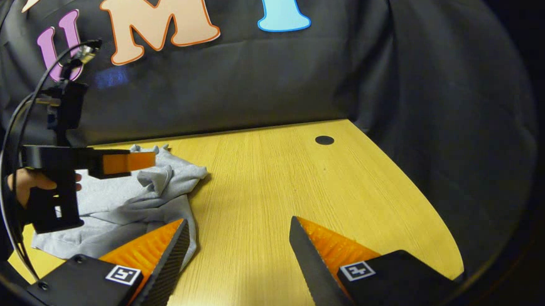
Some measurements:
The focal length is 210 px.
> Estimate the distance that separates pixel (129, 274) and the sweatshirt at (131, 204). Report lengths in centimeters. A rough figure will do. Tell me briefly.
Roughly 33 centimetres.
> Need depth of pixel (255, 279) from the camera. Report lengths in centimeters. A rough figure will do. Tell me briefly.
About 23 centimetres.
> Please give distance of pixel (116, 240) from pixel (239, 254). Report lengths in centimeters. A rough figure will do. Tell me briefly.
approx 22 centimetres
> Pixel (362, 211) and pixel (238, 74): distance in centimeters? A rough figure will do. Tell me briefly.
My estimate is 53 centimetres.
> Is pixel (129, 274) farther from the camera than the sweatshirt at (131, 204)?
no
> What depth does the camera see pixel (238, 74) at in centimeters? A rough figure will do. Tell me briefly.
Looks like 56 centimetres.
> Which one is deeper in the image, pixel (239, 254) or pixel (362, 211)? Tell me briefly.
Pixel (362, 211) is farther.
> What depth would a depth sensor at the camera report for pixel (116, 240) in centimeters? A rough figure will do. Tell me briefly.
Pixel (116, 240) sits about 24 centimetres away.
